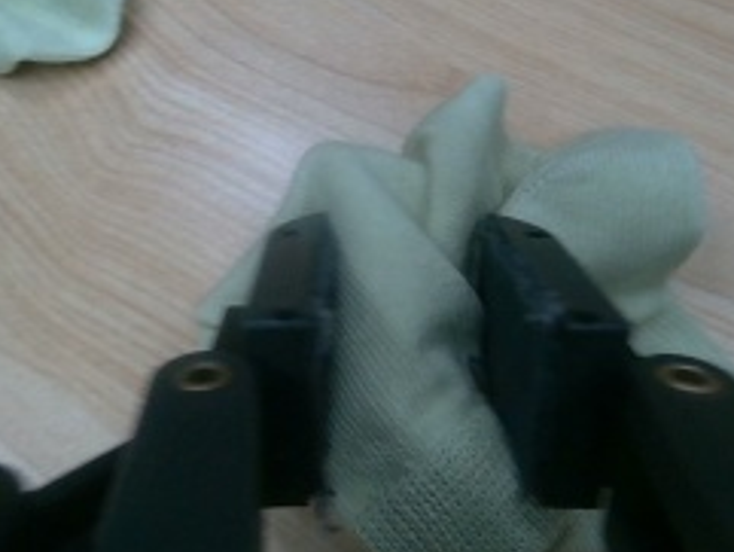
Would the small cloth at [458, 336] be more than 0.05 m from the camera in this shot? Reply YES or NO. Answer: YES
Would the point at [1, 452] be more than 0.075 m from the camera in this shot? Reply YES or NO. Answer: YES
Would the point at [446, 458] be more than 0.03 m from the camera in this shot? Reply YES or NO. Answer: YES
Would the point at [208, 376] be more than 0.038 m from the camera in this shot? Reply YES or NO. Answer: YES
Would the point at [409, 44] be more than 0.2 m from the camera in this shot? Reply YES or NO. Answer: NO
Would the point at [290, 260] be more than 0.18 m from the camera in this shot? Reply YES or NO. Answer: NO
